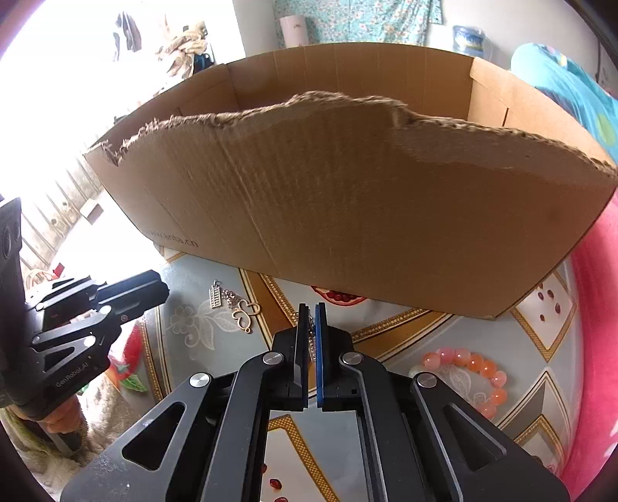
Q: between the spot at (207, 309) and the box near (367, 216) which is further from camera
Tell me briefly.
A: Farther: the spot at (207, 309)
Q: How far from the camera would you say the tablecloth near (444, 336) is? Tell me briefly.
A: Somewhere near 10.5 cm.
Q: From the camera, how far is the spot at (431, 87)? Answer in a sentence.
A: Its depth is about 17.3 cm.
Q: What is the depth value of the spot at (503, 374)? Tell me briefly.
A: Around 8.3 cm.
